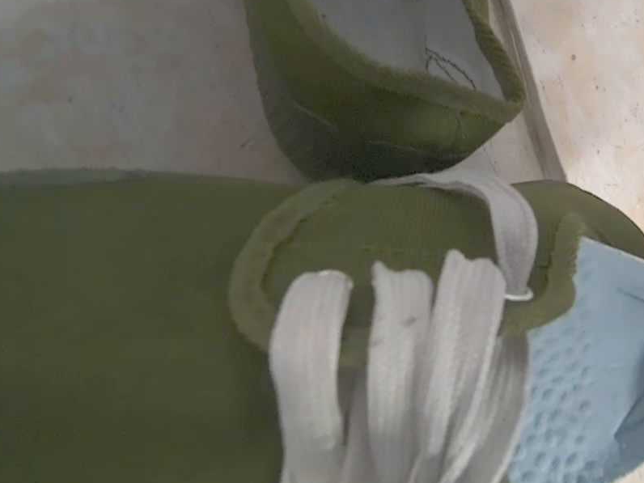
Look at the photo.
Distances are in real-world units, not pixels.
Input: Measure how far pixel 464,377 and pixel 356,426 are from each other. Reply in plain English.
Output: Estimated: 2.0 centimeters.
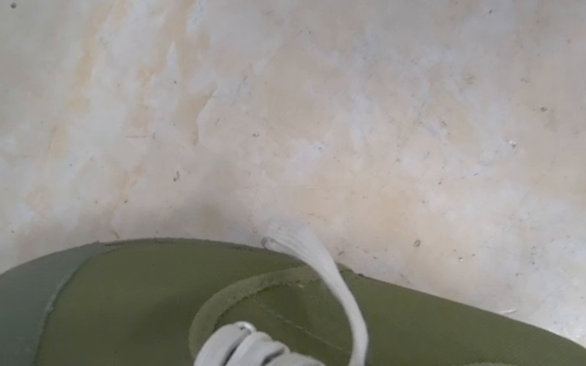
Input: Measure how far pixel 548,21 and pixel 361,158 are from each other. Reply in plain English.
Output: Estimated: 10.2 centimeters.
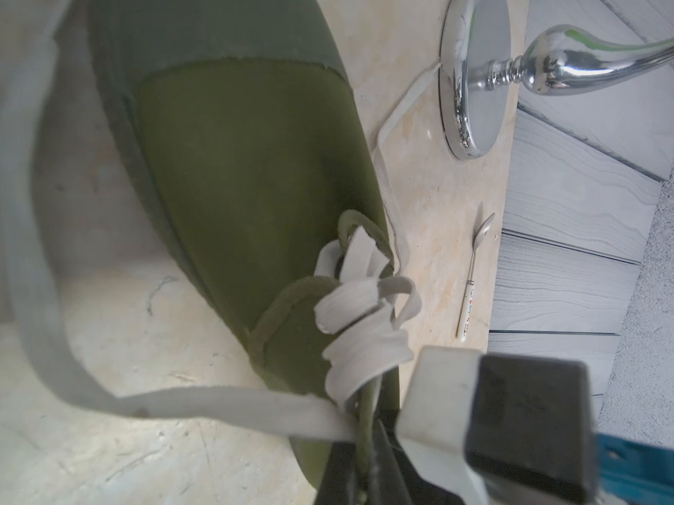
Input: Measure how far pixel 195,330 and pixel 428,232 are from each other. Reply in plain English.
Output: Estimated: 23.4 centimeters.
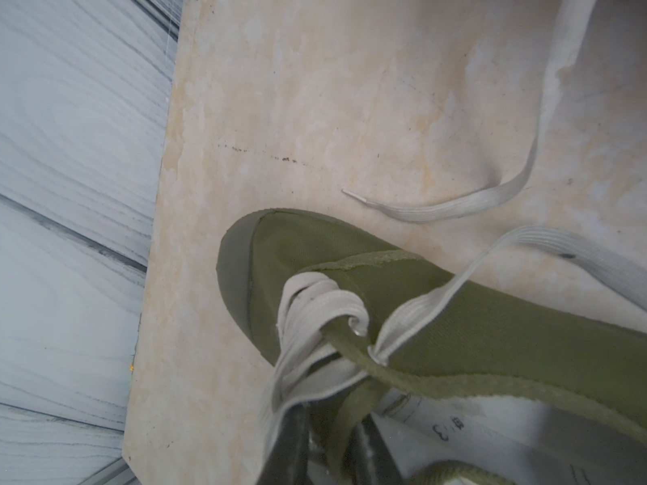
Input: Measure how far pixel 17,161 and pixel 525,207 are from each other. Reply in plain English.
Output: Estimated: 33.8 centimeters.
